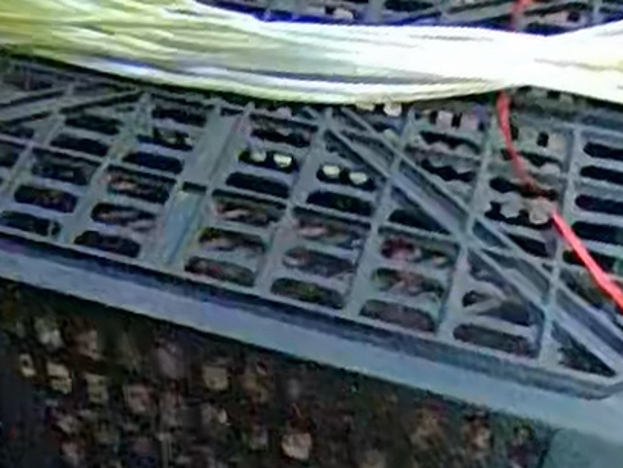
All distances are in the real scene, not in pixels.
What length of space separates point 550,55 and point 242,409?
0.823ft

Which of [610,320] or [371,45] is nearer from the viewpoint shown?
[610,320]

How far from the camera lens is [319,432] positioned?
1.766 feet

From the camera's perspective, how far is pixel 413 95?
0.592 meters

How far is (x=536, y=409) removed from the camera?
47.6 cm

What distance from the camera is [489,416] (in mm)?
487

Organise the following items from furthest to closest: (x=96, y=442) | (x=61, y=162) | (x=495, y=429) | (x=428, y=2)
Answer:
1. (x=428, y=2)
2. (x=96, y=442)
3. (x=61, y=162)
4. (x=495, y=429)

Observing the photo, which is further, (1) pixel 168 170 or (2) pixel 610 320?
(1) pixel 168 170

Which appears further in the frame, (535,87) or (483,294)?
(535,87)

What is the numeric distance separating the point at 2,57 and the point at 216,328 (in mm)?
218

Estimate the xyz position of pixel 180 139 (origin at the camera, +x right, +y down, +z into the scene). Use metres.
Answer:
(-0.069, -0.049, 0.573)

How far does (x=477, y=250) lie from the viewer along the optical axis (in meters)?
0.531

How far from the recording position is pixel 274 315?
499mm

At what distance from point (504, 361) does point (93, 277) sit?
0.618 ft

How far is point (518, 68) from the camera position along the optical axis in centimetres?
59.8

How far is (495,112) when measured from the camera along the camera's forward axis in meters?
0.589

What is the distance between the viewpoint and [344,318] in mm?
500

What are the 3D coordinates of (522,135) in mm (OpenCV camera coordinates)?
(109, -51, 580)

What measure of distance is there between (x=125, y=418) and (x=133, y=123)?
0.159 metres

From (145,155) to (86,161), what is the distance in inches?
1.22

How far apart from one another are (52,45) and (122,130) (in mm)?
74

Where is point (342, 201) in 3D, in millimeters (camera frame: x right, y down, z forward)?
(15, -16, 551)

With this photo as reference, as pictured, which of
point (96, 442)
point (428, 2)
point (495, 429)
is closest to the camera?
point (495, 429)
